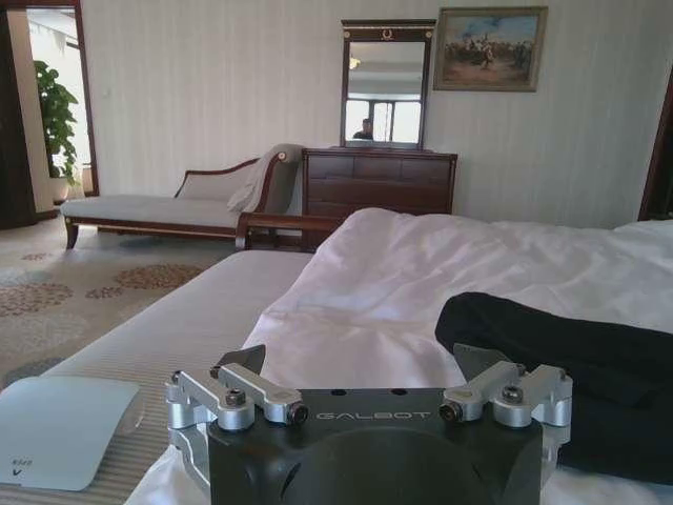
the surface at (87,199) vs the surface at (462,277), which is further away surface at (87,199)
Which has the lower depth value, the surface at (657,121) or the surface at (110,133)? surface at (657,121)
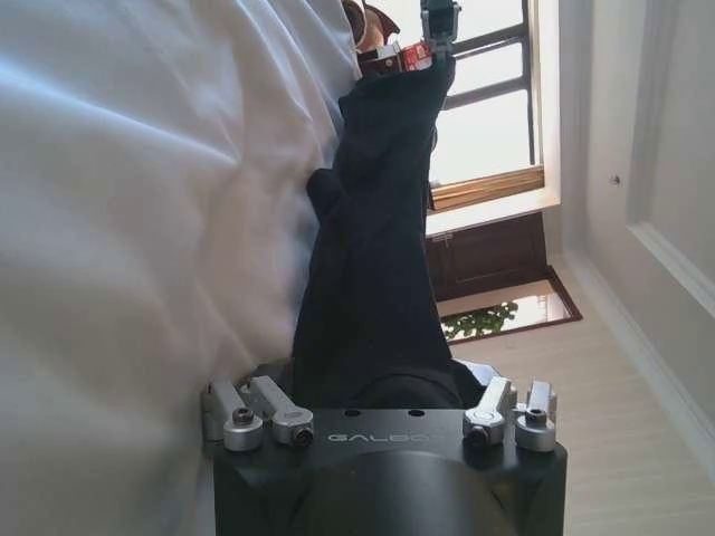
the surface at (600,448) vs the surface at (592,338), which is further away surface at (592,338)
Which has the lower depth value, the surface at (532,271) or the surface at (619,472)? surface at (619,472)
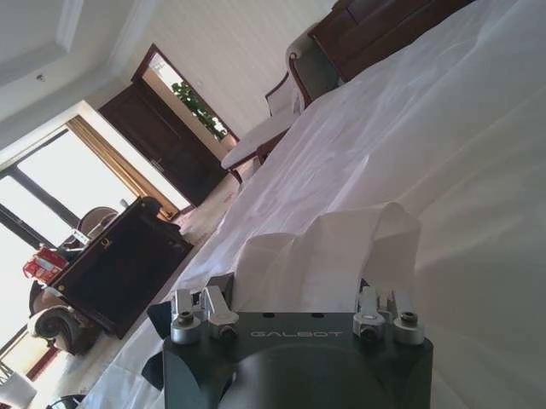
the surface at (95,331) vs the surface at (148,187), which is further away surface at (148,187)
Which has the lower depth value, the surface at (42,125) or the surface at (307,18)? surface at (307,18)
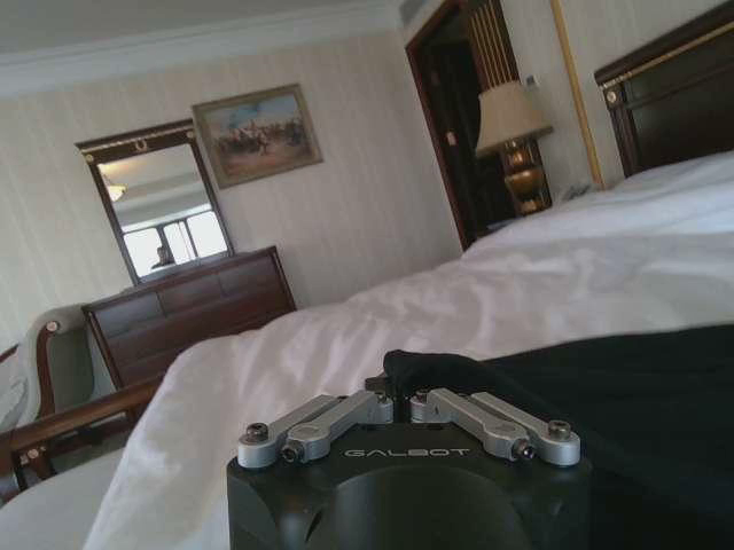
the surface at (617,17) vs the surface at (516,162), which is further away surface at (516,162)
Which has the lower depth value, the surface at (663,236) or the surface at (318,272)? surface at (663,236)
